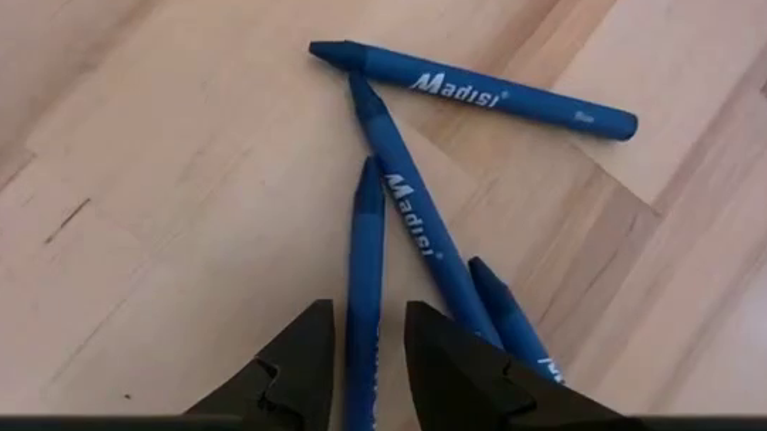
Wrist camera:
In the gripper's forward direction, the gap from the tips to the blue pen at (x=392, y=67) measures 2.4 centimeters.
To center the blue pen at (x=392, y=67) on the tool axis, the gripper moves 0.5 centimeters right and 5.6 centimeters up.
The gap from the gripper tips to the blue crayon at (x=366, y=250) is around 1.6 centimeters.
